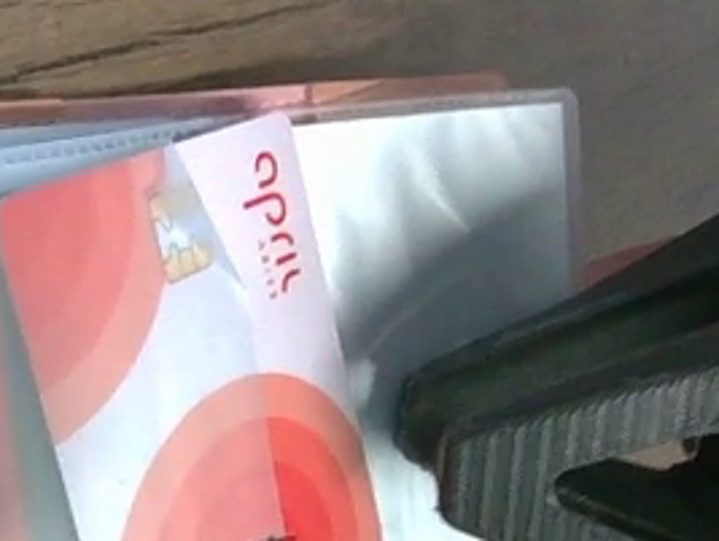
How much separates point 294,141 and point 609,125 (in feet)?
0.43

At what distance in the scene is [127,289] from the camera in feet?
0.41

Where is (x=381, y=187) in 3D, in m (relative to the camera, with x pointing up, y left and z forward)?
(0.013, -0.003, 0.161)

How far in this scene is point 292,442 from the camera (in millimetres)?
147

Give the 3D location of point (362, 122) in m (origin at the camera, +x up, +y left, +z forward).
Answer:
(0.022, 0.000, 0.158)

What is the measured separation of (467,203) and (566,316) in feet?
0.08

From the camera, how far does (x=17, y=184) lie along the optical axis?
0.11m

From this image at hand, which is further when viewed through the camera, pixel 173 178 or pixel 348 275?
pixel 348 275

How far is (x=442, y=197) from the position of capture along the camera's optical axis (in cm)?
17.1

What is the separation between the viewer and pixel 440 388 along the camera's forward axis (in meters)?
0.16

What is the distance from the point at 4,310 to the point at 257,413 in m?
0.04

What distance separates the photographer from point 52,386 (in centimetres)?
11.4

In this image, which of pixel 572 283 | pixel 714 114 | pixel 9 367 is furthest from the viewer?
pixel 714 114

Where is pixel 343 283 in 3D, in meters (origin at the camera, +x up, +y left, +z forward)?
(-0.002, 0.003, 0.156)

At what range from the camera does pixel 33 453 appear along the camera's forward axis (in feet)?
0.37

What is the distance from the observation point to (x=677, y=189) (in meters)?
0.29

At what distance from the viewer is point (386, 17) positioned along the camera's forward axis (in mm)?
191

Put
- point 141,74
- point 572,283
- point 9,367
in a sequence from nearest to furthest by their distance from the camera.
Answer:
1. point 9,367
2. point 141,74
3. point 572,283

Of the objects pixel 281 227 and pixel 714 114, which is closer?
pixel 281 227

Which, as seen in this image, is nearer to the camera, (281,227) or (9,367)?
(9,367)

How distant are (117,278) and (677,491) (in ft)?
0.32

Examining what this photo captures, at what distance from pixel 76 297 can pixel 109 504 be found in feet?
0.08

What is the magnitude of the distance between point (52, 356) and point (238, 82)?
61 mm
